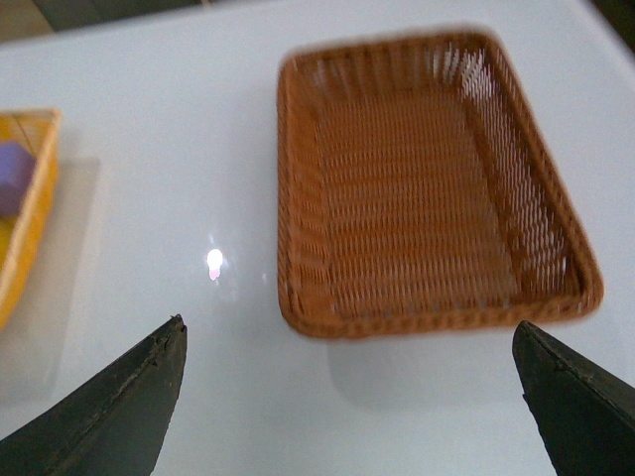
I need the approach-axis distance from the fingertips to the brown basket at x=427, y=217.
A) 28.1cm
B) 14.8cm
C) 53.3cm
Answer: A
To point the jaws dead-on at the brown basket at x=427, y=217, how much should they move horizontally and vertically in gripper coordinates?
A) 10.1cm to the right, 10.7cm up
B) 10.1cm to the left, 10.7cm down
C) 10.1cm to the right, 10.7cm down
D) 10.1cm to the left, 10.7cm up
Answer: C
